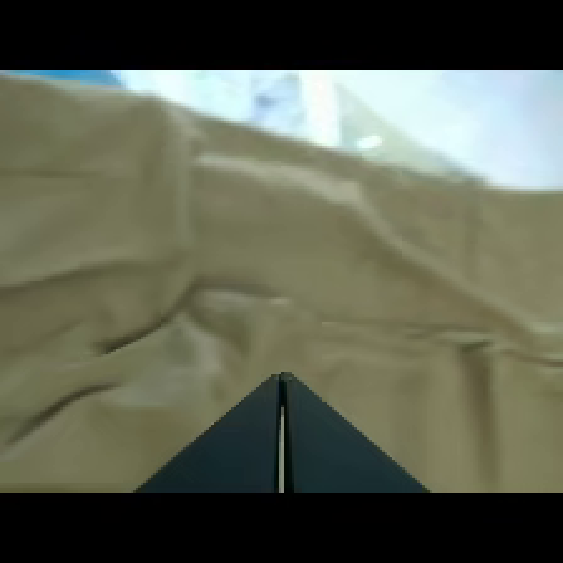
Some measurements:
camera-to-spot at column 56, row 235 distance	15.6 inches.
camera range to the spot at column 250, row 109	21.2 inches.
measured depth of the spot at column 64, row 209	15.9 inches.
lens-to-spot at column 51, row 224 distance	15.6 inches.
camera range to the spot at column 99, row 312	15.5 inches.
